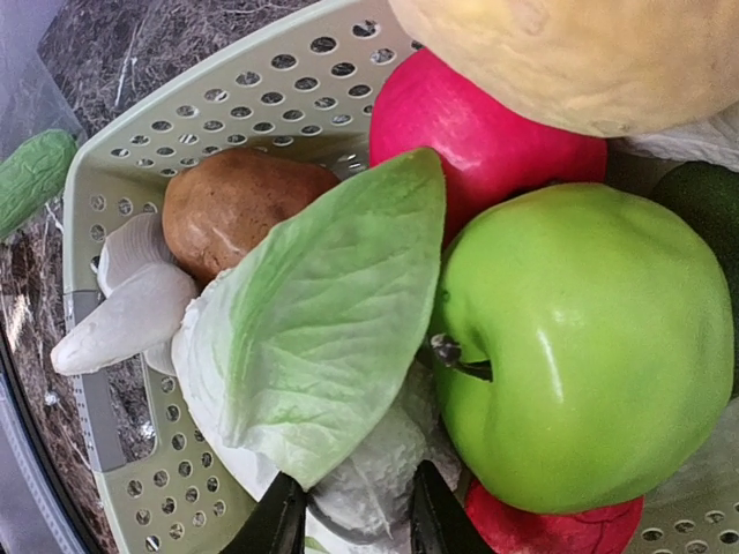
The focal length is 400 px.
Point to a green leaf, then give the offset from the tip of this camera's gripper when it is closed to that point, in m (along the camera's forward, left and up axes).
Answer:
(323, 312), offset (-0.016, 0.007, 0.045)

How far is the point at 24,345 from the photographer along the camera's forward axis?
0.318 m

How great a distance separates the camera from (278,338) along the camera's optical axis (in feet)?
0.252

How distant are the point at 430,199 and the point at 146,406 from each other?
0.795 ft

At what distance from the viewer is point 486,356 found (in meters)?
0.075

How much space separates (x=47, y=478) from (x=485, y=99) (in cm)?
50.8

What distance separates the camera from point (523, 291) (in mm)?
64

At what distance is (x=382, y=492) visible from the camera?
0.080 m

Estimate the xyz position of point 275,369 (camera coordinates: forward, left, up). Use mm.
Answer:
(77, 17, -18)

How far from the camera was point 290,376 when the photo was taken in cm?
7.7

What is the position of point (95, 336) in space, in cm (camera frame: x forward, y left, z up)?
(11.7, 9.3, -2.1)

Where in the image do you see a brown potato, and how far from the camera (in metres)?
(237, 202), 0.136 metres

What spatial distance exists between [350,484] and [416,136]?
0.085 m

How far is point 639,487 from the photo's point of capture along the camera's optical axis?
0.179 ft

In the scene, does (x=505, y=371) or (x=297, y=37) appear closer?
(x=505, y=371)

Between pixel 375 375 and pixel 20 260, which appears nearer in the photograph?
pixel 375 375

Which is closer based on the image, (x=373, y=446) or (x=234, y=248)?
(x=373, y=446)

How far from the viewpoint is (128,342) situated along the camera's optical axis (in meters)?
0.125

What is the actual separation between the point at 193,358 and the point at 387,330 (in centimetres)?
4.7
